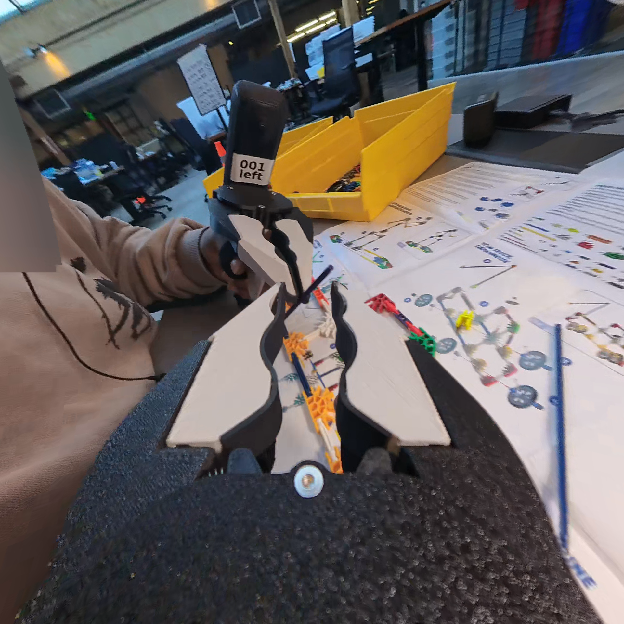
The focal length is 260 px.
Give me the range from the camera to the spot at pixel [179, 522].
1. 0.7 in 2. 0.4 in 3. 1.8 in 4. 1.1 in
3.
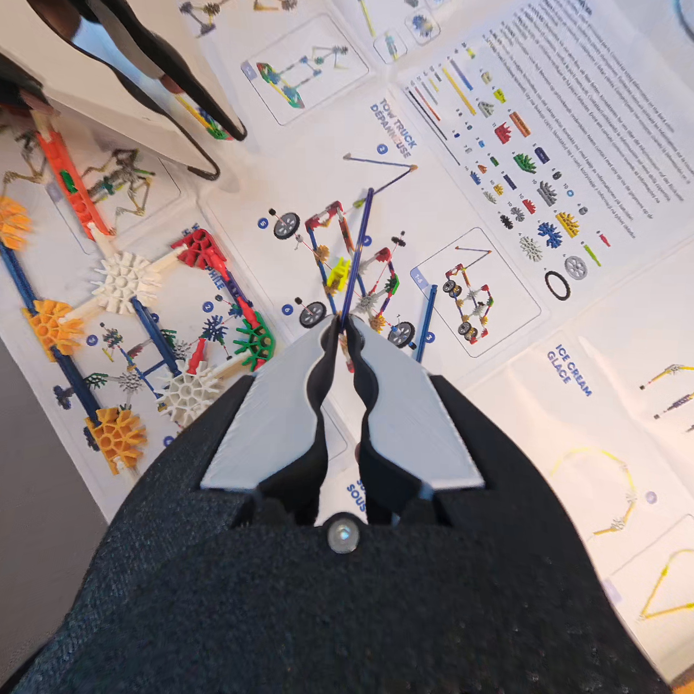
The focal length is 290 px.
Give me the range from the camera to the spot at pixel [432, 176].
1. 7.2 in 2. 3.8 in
1.
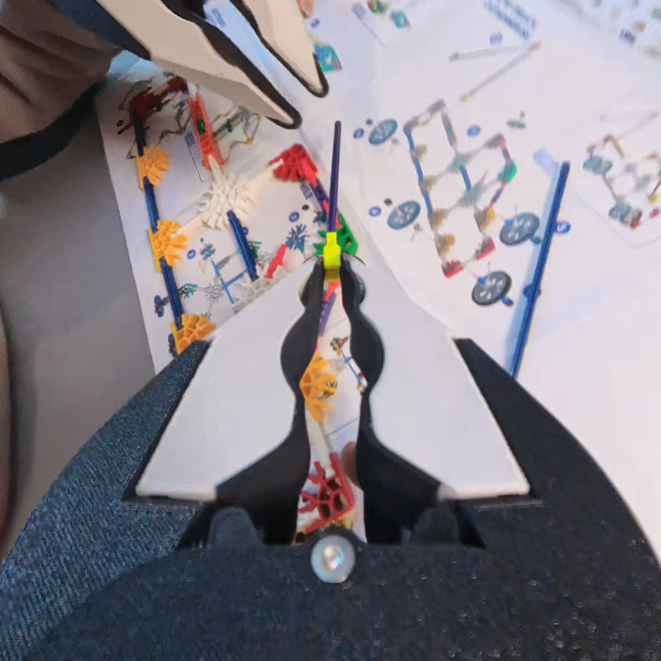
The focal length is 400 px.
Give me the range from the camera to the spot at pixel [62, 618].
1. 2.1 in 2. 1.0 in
1.
